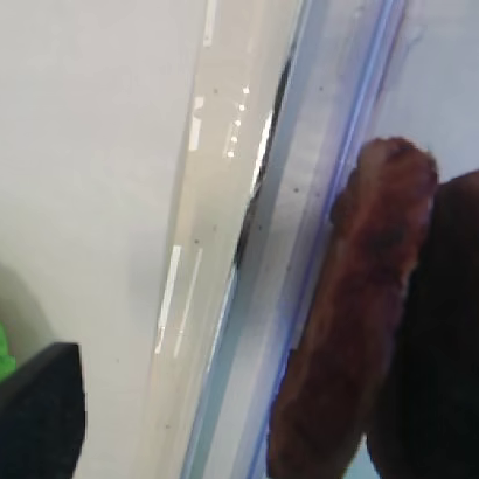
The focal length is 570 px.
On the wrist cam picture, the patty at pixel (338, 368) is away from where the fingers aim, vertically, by 0.013 meters up.
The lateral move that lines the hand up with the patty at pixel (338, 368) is 0.017 meters right.
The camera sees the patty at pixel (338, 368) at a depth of 0.103 meters.
